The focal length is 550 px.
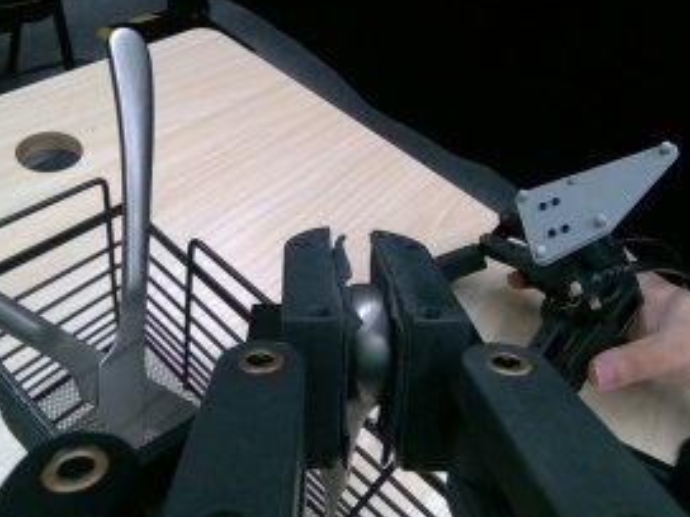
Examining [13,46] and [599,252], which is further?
[13,46]

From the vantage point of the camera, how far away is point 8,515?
0.05m

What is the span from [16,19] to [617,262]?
1.07m

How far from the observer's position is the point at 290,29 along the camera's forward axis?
1.53 meters

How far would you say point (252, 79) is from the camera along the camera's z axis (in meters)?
0.54

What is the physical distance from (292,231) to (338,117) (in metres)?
0.16

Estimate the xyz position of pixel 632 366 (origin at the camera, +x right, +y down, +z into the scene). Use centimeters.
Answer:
(16.3, 6.1, 32.4)

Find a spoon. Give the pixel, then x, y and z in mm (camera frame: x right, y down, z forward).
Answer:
(371, 333), at (4, 12, 90)

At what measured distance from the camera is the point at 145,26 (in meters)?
1.61

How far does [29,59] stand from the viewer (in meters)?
1.46

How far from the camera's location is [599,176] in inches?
11.81

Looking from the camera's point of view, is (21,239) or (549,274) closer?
(549,274)

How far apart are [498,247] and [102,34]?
1.63 m

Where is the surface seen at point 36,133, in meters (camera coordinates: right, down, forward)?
(-0.249, -0.102, 0.426)

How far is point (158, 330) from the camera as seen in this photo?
0.34 m

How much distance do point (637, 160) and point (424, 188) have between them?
216 millimetres

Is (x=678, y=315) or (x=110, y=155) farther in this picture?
(x=110, y=155)

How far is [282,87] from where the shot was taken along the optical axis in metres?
0.55
